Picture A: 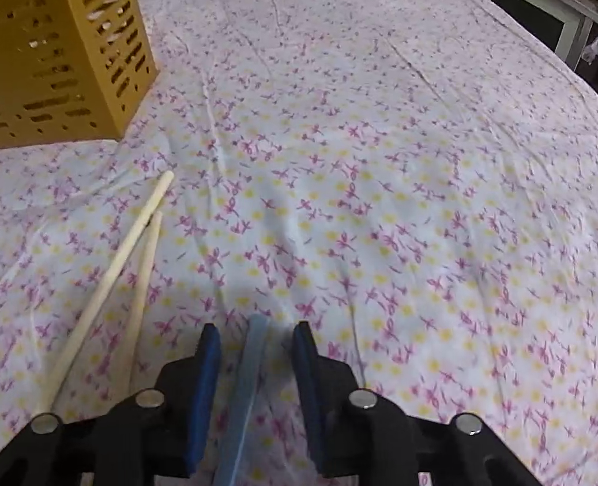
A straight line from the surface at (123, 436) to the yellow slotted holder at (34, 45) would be 19.2 cm long.
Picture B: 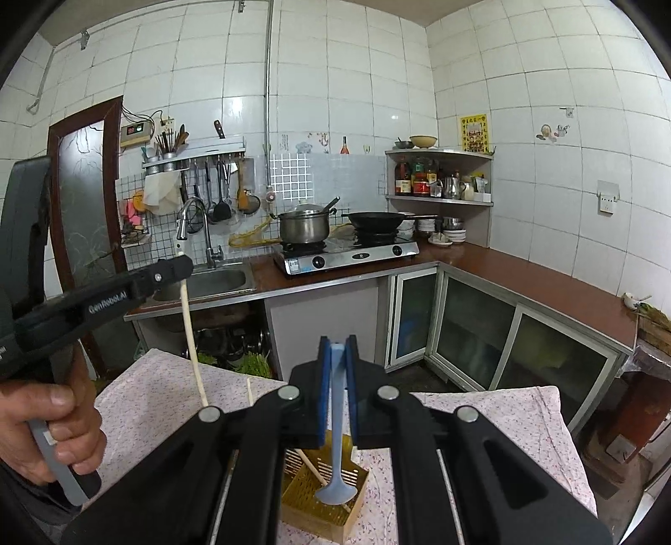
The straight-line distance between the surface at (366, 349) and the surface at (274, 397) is 142.3 cm.
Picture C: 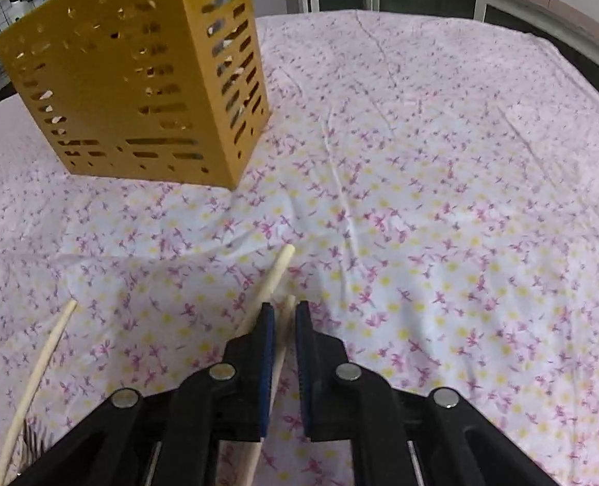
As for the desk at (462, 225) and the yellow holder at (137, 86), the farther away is the desk.
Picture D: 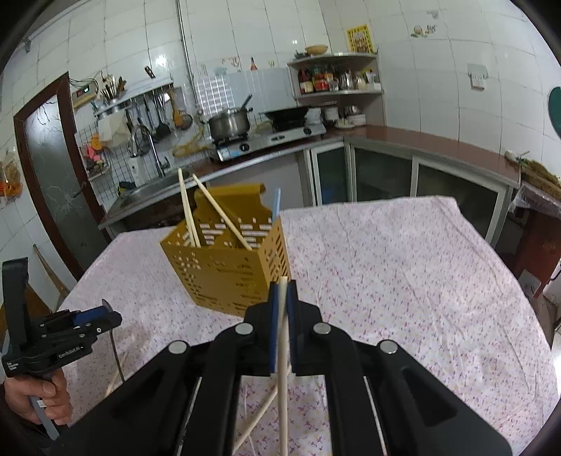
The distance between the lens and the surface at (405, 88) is 117.3 cm.
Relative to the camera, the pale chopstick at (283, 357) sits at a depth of 10.6 cm.
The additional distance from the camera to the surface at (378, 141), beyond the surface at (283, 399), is 98.5 cm.
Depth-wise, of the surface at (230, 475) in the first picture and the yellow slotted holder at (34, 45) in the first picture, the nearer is the surface at (230, 475) in the first picture.
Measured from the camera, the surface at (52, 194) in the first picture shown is 16.4 cm away.
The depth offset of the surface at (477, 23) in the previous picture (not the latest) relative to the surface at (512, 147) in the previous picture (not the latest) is 14.4 cm.
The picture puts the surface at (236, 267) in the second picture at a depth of 131.6 cm.
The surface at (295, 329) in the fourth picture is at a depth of 7.8 cm.
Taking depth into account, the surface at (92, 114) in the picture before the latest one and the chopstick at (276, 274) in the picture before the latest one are 14.1 cm apart.
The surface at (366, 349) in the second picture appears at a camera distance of 142.9 cm.
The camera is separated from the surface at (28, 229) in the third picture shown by 17.0 cm.
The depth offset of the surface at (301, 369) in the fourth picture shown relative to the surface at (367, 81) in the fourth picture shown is -127.3 cm.
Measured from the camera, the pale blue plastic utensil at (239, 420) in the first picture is 11.2 cm away.
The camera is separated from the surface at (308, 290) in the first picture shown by 14.0 cm.
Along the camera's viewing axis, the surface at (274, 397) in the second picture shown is 7.2 cm out.
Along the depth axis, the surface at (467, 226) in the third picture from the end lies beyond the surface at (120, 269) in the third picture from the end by 54.6 cm.
